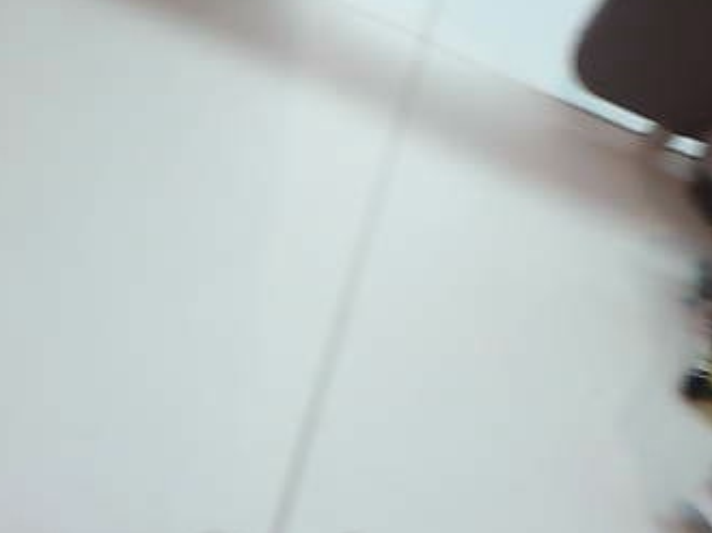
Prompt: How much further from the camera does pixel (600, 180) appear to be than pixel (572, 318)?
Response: Around 0.111 m, I think.

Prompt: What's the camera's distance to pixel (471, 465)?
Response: Roughly 0.498 m.

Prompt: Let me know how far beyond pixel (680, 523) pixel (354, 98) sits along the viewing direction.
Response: Close to 0.140 m.

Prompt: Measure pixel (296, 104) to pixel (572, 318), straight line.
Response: 0.222 m or so.

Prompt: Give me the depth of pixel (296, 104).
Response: Close to 0.635 m.

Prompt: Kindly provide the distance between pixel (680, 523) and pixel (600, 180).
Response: Roughly 0.268 m in a straight line.

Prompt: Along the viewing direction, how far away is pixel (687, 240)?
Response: Maybe 0.696 m.

